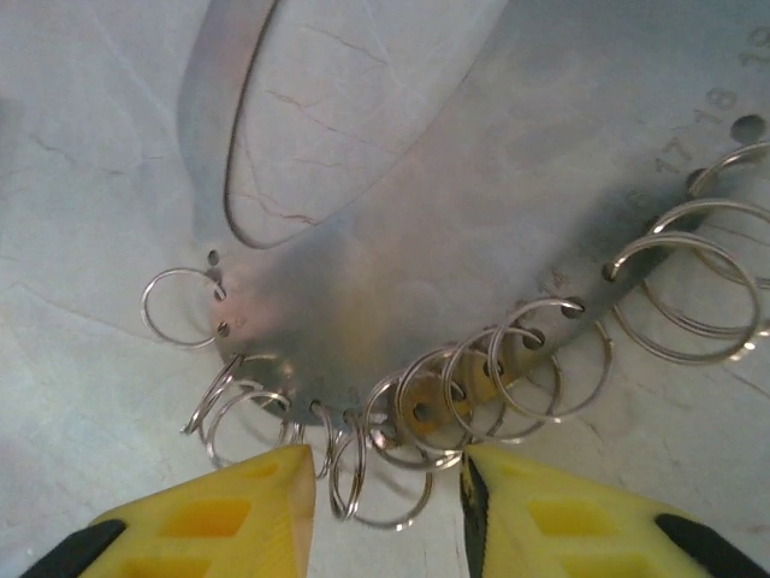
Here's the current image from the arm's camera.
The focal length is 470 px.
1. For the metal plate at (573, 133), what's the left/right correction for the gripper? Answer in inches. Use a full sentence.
Measured sideways from the fingers, the position of the metal plate at (573, 133) is 1.3 in to the right.
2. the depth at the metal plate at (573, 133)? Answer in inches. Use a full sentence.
Along the camera's viewing axis, the metal plate at (573, 133) is 3.4 in out.
